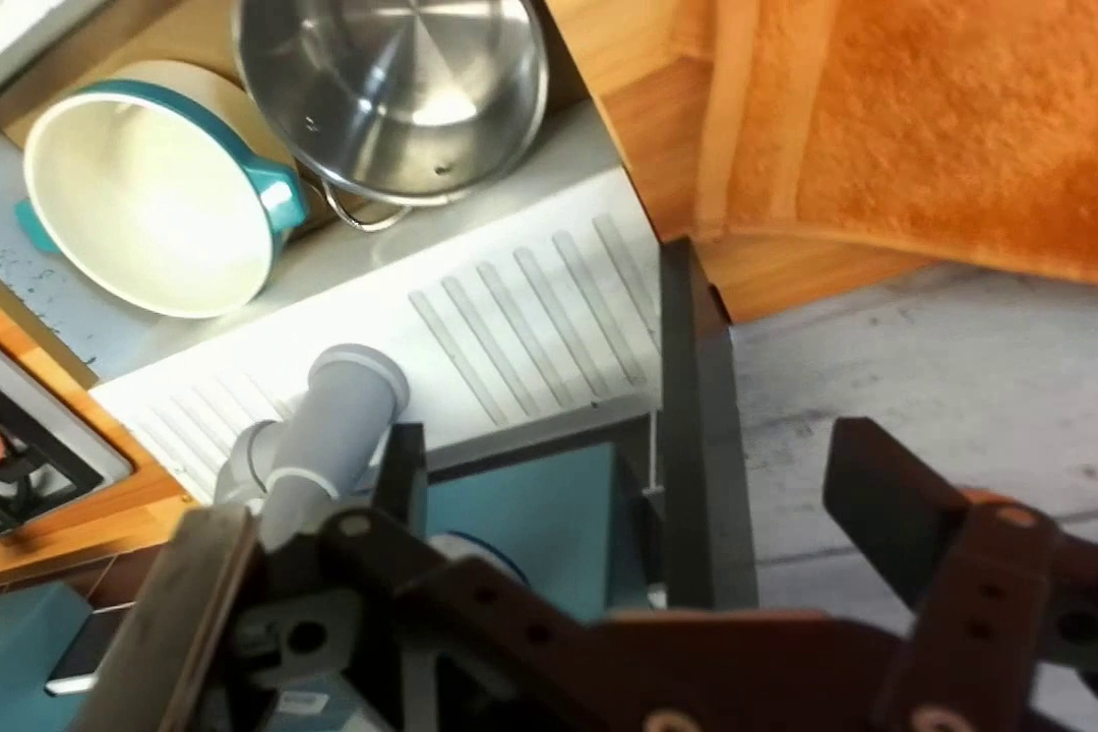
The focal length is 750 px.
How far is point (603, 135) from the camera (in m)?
0.310
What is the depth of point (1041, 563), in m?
0.096
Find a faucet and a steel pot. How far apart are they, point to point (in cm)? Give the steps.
Faucet: pixel (336, 421), depth ~ 33.3 cm
Steel pot: pixel (387, 112), depth ~ 35.6 cm
Offset across the image ~ 14.7 cm
Depth offset = 35.6 - 33.3 = 2.3 cm
Straight-line distance = sqrt(offset across the image**2 + depth offset**2) = sqrt(14.7**2 + 2.3**2) = 14.9 cm
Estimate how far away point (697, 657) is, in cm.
8.6
